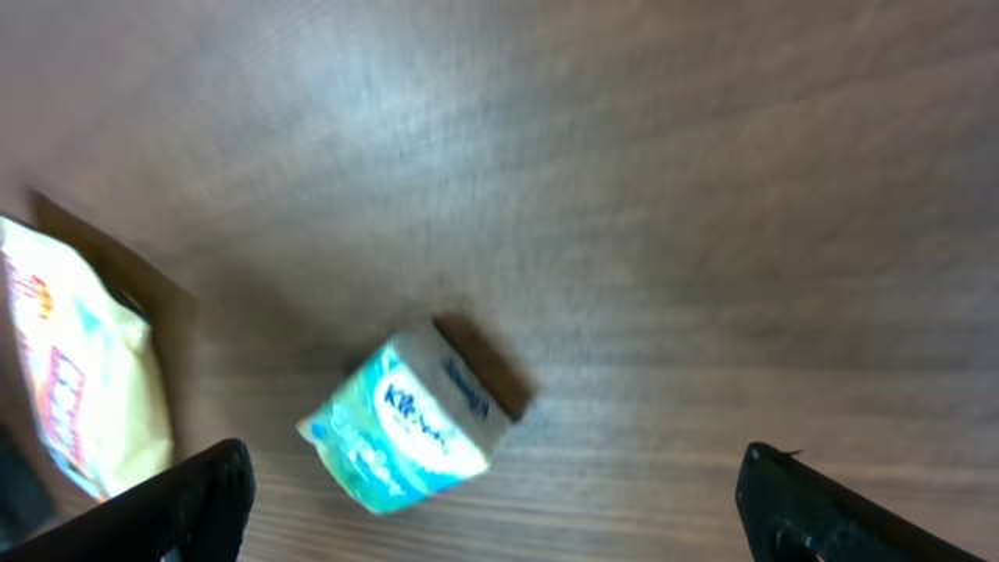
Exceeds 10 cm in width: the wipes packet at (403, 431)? no
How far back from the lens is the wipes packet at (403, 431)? 16.4 cm
